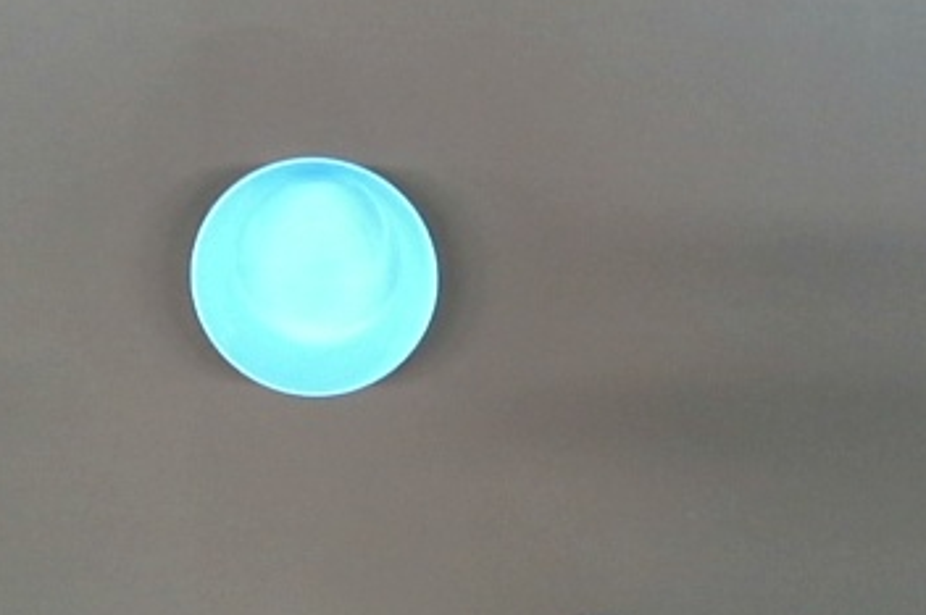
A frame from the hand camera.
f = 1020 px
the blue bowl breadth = 12.2 cm.
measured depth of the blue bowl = 53.6 cm.
